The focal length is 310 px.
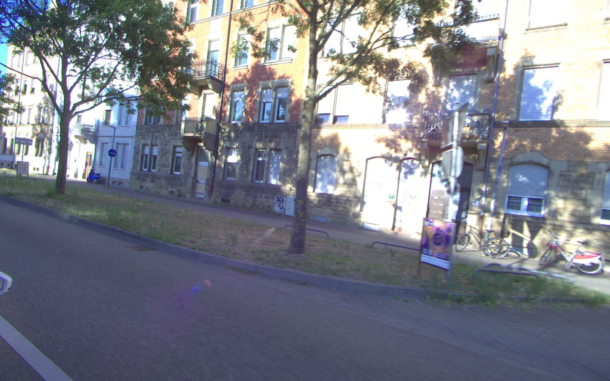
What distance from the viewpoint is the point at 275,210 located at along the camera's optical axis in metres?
17.4

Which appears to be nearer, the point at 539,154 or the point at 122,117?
the point at 539,154

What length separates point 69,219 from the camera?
902cm

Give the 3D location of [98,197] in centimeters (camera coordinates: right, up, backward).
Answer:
(-1016, 7, -1536)

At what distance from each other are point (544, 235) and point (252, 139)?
1498 centimetres

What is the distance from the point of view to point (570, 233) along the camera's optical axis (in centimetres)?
1122

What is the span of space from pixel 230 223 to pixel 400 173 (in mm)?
8121

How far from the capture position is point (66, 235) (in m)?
7.12

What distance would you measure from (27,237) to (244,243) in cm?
446

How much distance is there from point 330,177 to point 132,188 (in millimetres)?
17291

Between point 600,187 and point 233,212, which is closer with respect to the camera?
point 600,187

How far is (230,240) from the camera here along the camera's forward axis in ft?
24.8

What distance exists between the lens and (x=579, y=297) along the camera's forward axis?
6385 millimetres

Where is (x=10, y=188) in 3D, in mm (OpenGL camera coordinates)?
(-13546, 460, -14329)

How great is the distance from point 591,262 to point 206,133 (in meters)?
19.1

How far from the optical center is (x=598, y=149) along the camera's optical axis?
11.0m

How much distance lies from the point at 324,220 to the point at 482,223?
7096 millimetres

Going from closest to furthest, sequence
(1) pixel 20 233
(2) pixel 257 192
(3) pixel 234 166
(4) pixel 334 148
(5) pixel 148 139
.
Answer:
1. (1) pixel 20 233
2. (4) pixel 334 148
3. (2) pixel 257 192
4. (3) pixel 234 166
5. (5) pixel 148 139

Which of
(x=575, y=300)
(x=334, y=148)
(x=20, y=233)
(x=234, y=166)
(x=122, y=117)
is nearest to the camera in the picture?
(x=575, y=300)

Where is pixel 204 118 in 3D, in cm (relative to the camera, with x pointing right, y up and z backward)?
(-645, 488, -1983)

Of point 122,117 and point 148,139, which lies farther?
point 122,117

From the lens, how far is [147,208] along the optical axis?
45.3 ft

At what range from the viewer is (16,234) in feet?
21.6
